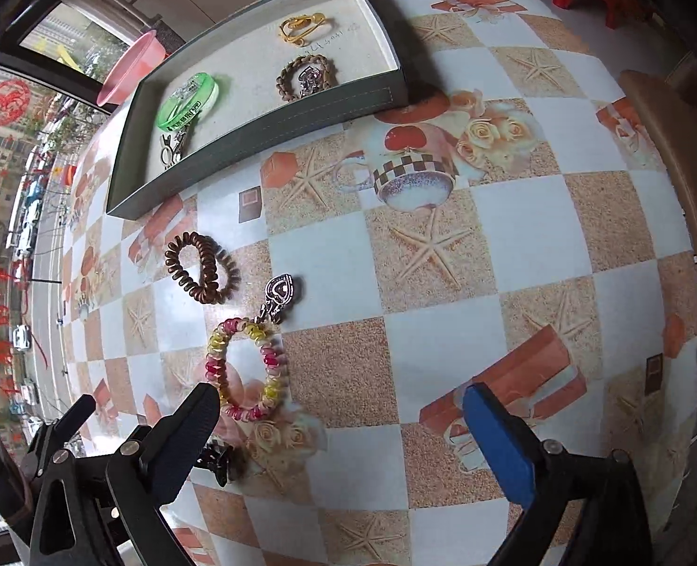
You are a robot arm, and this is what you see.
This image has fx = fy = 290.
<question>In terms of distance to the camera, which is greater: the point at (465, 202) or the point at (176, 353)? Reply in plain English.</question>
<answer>The point at (176, 353), it's more distant.</answer>
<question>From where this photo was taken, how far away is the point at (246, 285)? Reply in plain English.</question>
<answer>I'd say 19.1 centimeters.</answer>
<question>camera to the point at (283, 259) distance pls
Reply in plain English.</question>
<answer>About 18.4 centimeters.</answer>
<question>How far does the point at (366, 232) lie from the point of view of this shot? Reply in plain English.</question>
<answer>I'd estimate 17.0 centimeters.</answer>
